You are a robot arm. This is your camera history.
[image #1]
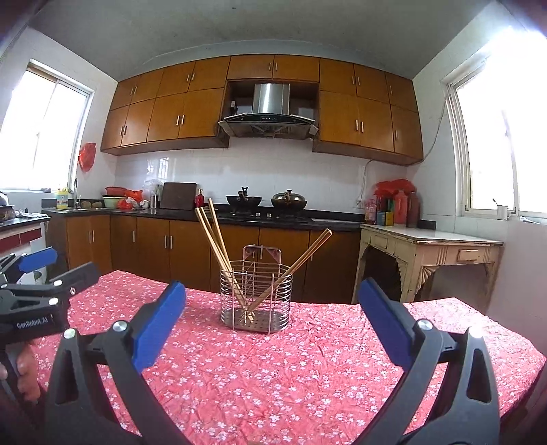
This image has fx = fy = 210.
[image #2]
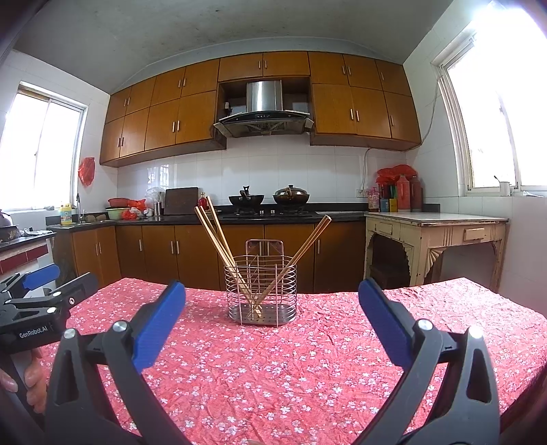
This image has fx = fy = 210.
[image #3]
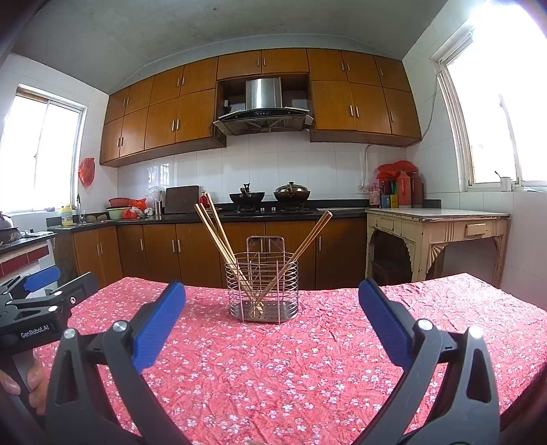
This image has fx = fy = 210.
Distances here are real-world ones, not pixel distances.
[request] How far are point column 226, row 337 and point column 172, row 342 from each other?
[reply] About 0.3ft, straight-line.
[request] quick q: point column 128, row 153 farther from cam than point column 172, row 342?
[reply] Yes
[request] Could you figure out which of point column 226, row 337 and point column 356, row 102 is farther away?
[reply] Point column 356, row 102 is more distant.
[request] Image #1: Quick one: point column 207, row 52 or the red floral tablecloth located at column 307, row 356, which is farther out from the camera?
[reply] That's point column 207, row 52.
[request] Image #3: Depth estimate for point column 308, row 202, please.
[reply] About 6.8ft.
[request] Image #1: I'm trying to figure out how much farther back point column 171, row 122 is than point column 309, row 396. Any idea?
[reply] Roughly 4.9ft.
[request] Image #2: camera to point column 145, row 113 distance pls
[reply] Its depth is about 5.7ft.
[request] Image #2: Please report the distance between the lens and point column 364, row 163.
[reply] 6.5ft from the camera.
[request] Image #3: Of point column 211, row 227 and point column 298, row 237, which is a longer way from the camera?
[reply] Probably point column 298, row 237.
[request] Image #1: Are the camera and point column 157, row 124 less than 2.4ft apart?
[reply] No
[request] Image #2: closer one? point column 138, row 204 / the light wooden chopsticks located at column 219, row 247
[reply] Going with the light wooden chopsticks located at column 219, row 247.
